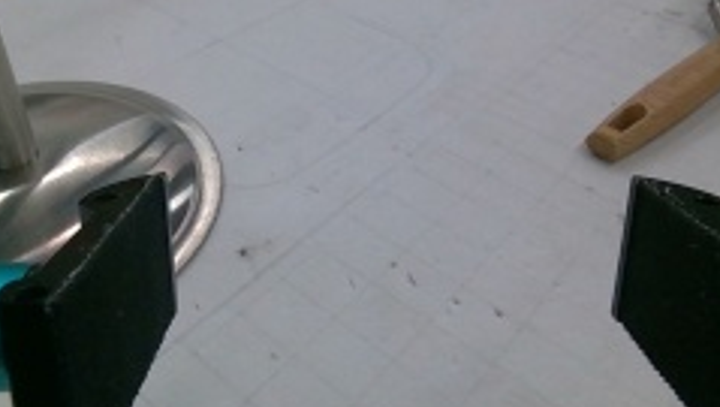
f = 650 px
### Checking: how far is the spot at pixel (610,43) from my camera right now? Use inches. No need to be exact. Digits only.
14

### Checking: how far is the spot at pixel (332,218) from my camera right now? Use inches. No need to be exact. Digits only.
10

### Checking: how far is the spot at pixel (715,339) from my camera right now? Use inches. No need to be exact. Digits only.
3

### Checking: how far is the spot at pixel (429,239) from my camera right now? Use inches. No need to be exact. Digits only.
9

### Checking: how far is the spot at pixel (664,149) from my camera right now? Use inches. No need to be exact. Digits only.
12

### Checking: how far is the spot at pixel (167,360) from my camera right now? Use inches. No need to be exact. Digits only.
8

